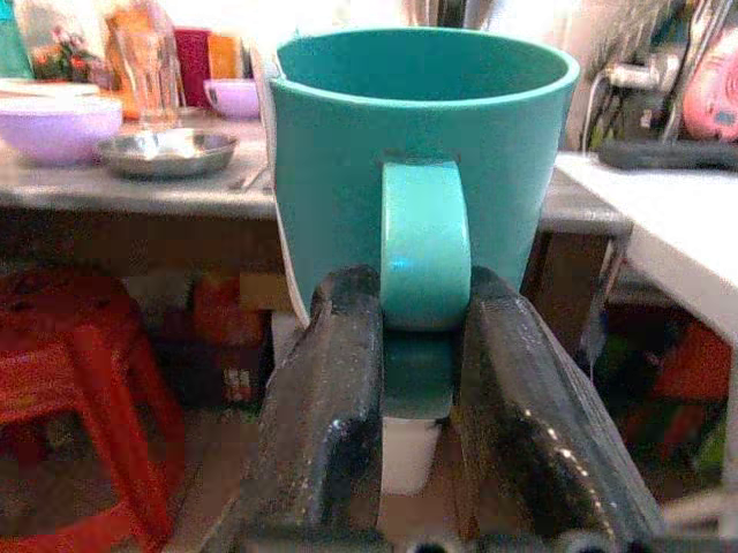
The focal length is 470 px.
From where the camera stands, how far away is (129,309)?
82.5 centimetres

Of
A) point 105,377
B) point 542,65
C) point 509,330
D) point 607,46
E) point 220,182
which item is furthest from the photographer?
point 607,46

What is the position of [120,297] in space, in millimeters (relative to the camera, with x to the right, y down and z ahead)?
(-440, 44, 824)

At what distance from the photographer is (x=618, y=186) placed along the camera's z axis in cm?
62.6

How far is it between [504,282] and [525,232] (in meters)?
0.038

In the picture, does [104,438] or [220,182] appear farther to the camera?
[104,438]

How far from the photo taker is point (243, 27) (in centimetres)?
103.8

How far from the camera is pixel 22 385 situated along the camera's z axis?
680mm

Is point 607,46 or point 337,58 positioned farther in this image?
point 607,46

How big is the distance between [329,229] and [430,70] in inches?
3.08

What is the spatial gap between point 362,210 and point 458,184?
0.022 metres

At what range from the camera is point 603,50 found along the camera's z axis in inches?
35.51

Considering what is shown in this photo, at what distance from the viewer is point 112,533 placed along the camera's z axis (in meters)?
0.827

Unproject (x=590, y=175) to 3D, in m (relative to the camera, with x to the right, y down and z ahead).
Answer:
(0.319, -0.140, 0.678)

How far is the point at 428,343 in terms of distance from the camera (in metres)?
0.087

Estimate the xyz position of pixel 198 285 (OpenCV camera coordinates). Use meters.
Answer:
(-0.407, 0.030, 1.114)

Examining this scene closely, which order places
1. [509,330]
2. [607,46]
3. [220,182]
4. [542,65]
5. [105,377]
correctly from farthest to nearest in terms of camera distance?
1. [607,46]
2. [105,377]
3. [220,182]
4. [542,65]
5. [509,330]

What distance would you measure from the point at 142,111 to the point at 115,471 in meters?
0.604

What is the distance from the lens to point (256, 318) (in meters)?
1.107

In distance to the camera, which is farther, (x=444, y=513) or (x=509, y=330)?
(x=444, y=513)

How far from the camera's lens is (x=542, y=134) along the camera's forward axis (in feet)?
0.322

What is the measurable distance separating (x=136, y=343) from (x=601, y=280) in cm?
75.2

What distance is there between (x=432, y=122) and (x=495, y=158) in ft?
0.052
